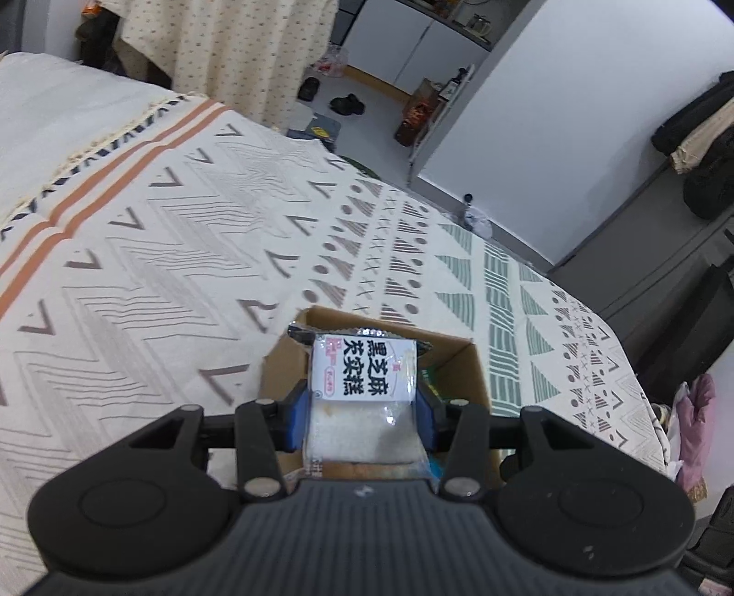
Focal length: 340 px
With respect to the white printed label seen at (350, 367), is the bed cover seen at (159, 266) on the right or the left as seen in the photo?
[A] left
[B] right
A
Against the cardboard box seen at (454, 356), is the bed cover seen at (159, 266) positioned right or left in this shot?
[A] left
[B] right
A
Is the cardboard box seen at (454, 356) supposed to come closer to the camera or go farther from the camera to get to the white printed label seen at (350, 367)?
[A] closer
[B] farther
A
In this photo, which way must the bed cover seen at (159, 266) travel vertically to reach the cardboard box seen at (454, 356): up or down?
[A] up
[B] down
B
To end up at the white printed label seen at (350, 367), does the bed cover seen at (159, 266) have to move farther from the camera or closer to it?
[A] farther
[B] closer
B
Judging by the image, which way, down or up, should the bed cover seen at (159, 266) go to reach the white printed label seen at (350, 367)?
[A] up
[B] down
B
